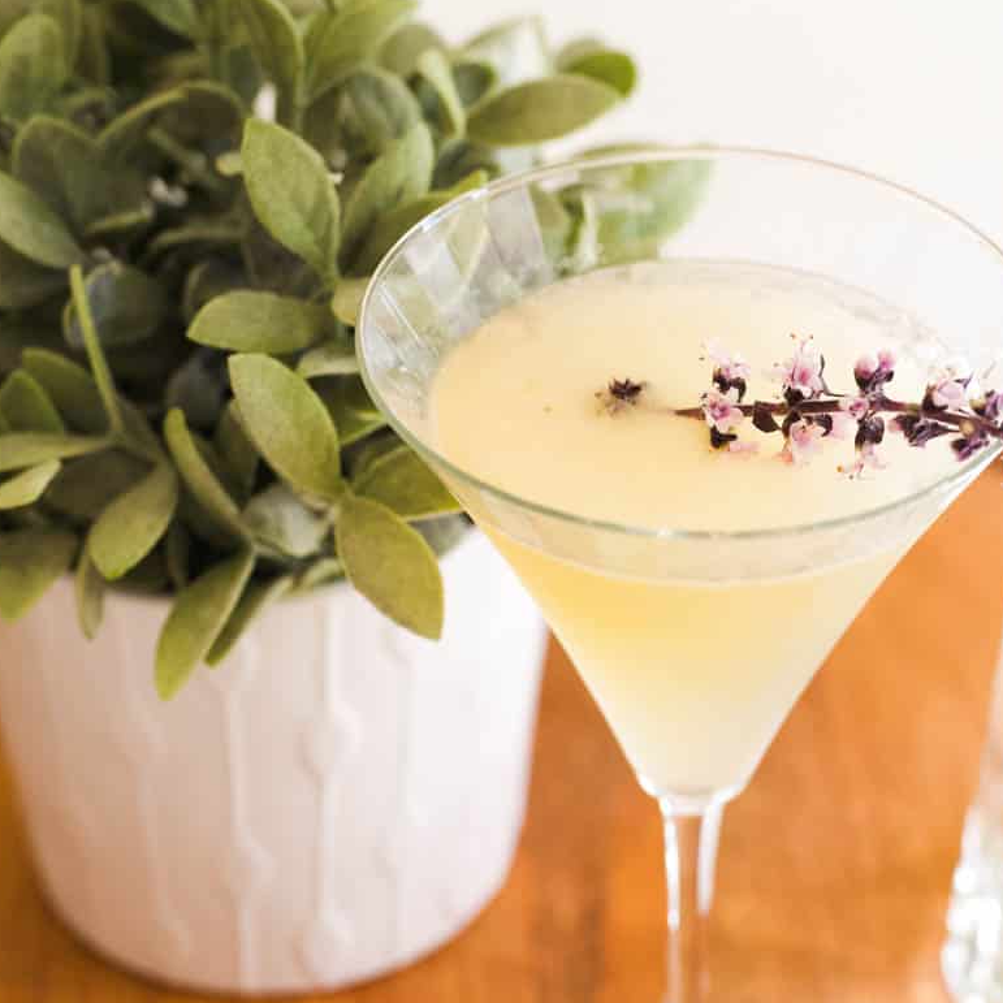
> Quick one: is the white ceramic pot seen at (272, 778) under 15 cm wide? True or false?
True
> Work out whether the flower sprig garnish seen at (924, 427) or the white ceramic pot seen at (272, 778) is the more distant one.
white ceramic pot
